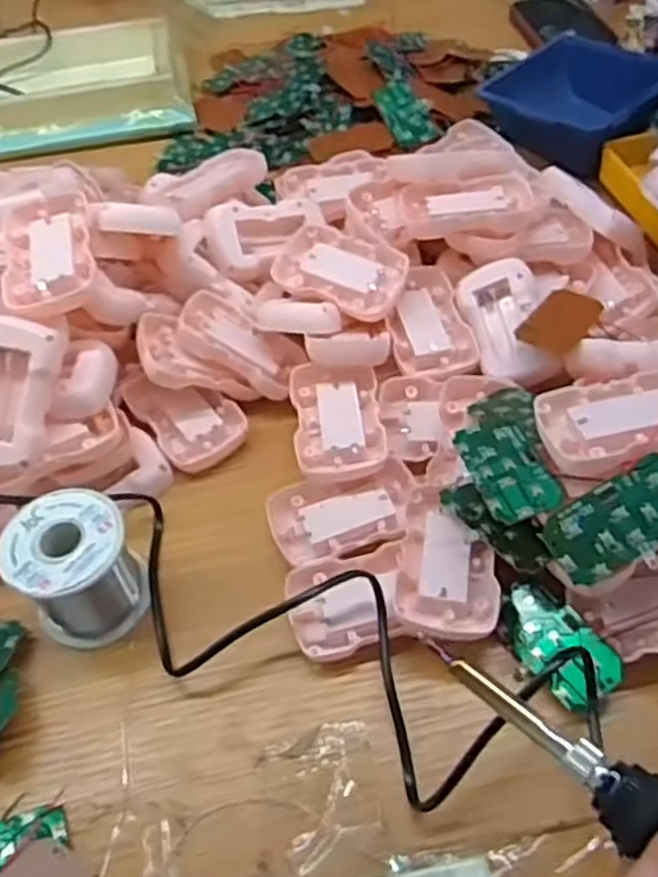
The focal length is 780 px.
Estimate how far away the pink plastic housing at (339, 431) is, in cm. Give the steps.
Edges: (341, 368), (341, 482)
True size ≈ 7.0 cm
Apparent size = 482 − 368 = 114 px
Distance = focal length × true size ÷ apparent size = 780 × 7.0 ÷ 114 = 47.9 cm
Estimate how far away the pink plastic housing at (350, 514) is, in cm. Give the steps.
Edges: (267, 520), (416, 486)
True size ≈ 9.0 cm
Apparent size = √((416 − 267)² + (520 − 486)²) = 153 px
Distance = focal length × true size ÷ apparent size = 780 × 9.0 ÷ 153 = 45.9 cm
